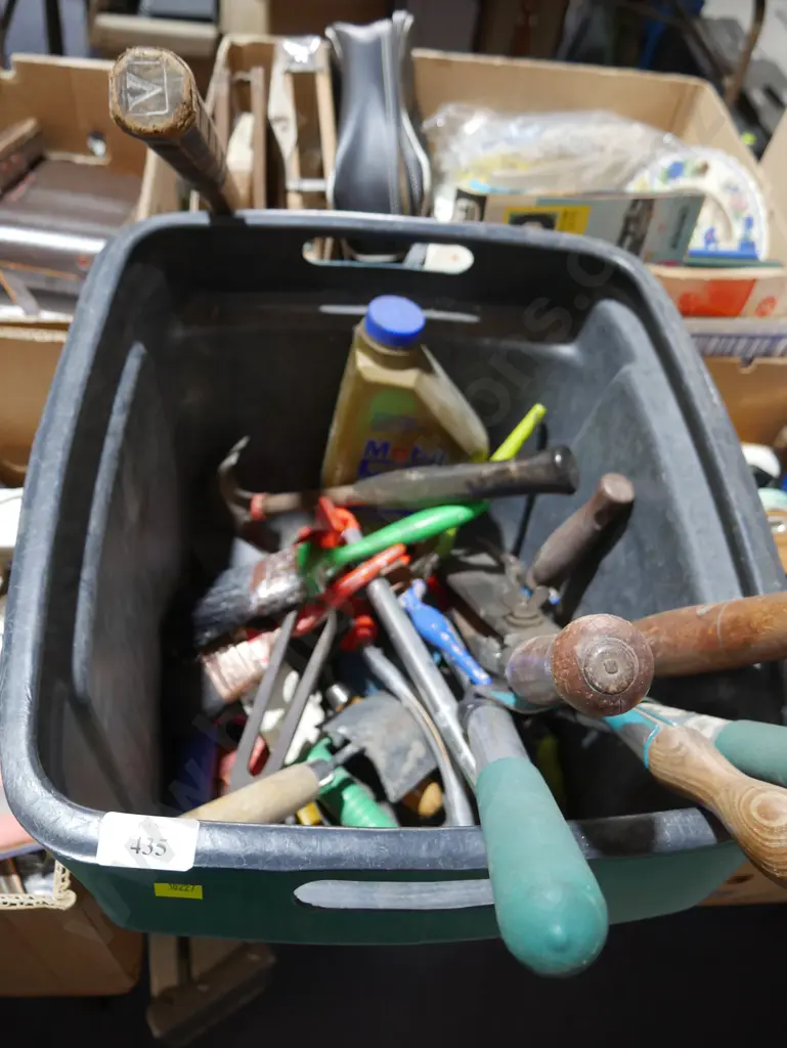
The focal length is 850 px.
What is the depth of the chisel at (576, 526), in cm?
65.6
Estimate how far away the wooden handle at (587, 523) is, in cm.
65.6
